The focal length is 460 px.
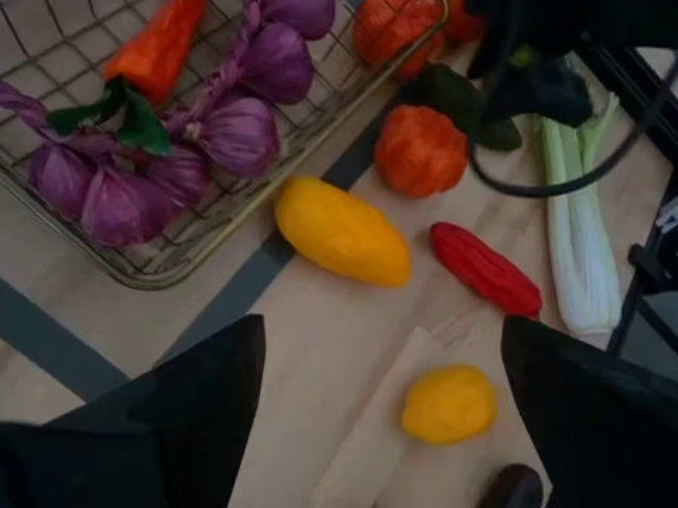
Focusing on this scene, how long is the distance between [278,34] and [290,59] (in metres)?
0.019

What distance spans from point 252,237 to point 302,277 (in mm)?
50

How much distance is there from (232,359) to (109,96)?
0.235 metres

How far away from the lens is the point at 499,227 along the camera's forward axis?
0.455 meters

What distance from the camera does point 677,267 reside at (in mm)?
705

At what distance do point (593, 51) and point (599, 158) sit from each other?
0.146 m

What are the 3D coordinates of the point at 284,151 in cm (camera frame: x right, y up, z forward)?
(-4.4, 8.4, 37.6)

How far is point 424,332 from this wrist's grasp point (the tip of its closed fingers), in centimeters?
29.4

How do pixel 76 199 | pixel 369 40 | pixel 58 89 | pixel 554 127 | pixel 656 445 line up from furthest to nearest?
pixel 554 127
pixel 369 40
pixel 58 89
pixel 76 199
pixel 656 445

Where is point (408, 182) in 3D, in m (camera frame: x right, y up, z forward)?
(0.058, 0.059, 0.380)

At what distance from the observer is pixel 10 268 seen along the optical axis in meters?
0.284

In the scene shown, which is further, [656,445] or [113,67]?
[113,67]

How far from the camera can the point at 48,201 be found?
0.896 feet

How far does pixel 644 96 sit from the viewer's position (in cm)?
59.0

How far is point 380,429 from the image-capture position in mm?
356

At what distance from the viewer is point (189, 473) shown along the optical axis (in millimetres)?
67

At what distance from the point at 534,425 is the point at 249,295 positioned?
27.0 centimetres

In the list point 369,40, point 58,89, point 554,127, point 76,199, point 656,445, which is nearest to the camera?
point 656,445

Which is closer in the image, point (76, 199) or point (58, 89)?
point (76, 199)

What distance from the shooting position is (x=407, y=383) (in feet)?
1.230

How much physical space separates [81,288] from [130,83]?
134 millimetres

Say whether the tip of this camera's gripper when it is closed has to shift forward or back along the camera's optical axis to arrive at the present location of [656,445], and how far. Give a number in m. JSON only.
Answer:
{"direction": "back", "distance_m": 0.049}

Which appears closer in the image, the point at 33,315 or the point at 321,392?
the point at 33,315

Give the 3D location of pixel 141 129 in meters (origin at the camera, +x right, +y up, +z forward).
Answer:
(-0.115, 0.073, 0.268)

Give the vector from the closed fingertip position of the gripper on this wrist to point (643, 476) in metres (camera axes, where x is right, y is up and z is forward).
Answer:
(0.031, -0.011, -0.046)

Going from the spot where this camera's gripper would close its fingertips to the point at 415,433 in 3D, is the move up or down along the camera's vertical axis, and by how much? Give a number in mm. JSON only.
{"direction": "down", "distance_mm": 114}

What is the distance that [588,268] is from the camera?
437mm
